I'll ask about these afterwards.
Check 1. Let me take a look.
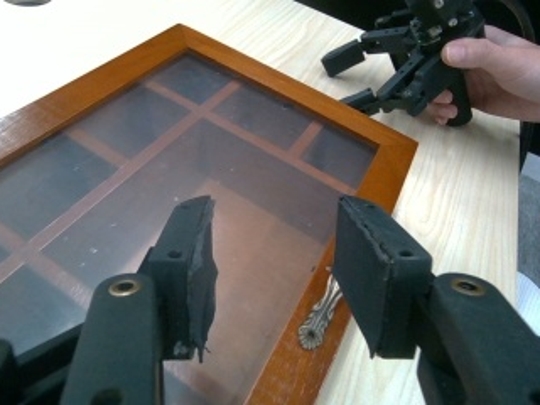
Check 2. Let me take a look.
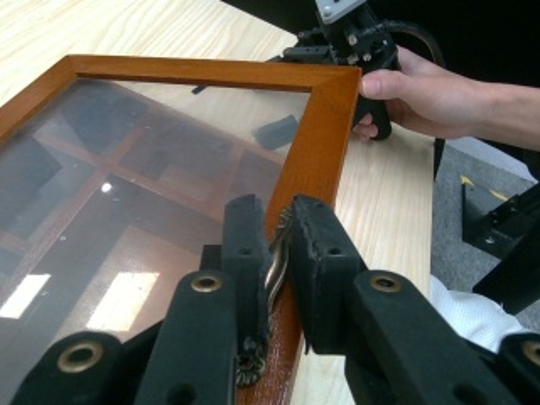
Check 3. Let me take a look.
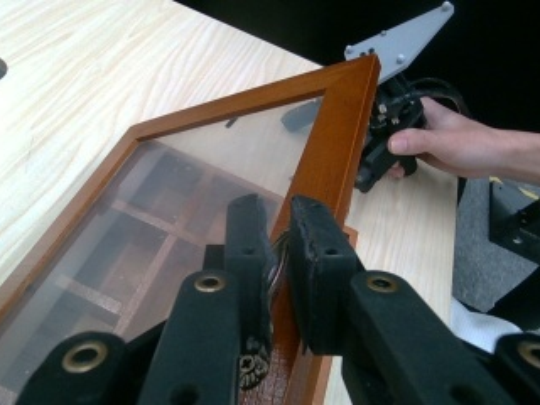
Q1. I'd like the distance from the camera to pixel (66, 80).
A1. 0.371 meters

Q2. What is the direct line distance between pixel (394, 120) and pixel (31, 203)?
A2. 0.316 meters

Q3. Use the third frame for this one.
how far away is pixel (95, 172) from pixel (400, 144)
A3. 0.254 meters

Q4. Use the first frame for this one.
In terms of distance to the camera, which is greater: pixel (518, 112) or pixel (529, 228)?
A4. Pixel (529, 228)

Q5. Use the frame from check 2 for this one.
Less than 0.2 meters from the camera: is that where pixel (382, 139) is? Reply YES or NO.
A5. NO

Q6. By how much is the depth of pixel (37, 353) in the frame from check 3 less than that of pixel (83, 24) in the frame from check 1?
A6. 0.161 meters

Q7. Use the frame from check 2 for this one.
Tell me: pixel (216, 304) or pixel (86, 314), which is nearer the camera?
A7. Pixel (216, 304)

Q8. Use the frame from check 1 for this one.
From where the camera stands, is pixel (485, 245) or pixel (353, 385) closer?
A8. Pixel (353, 385)

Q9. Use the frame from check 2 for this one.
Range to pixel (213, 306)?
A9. 0.065 meters

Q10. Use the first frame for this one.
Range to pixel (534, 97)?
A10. 0.317 meters

